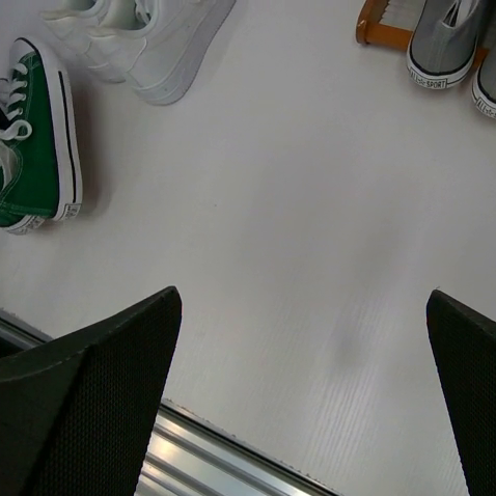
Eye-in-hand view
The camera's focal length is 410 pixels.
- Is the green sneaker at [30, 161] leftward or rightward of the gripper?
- Left
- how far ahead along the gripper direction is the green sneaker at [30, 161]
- 0.278 meters
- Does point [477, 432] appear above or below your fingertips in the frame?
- Below
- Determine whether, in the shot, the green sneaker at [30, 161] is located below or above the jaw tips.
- Above
